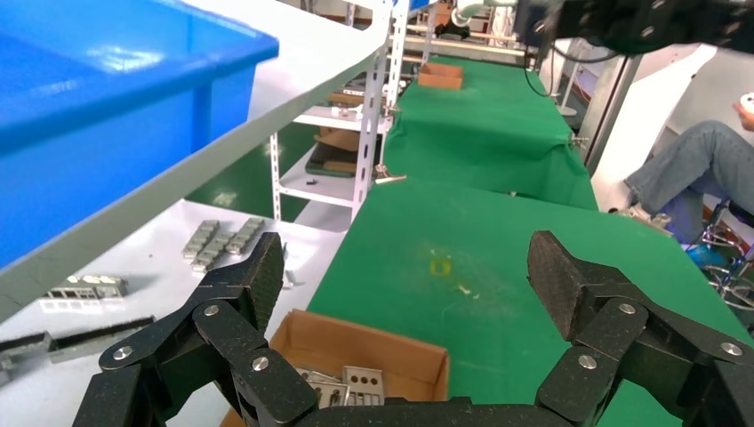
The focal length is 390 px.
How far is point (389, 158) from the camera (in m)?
1.33
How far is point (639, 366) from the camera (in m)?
0.10
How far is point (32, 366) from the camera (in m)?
0.52
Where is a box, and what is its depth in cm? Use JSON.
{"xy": [438, 76], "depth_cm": 154.5}
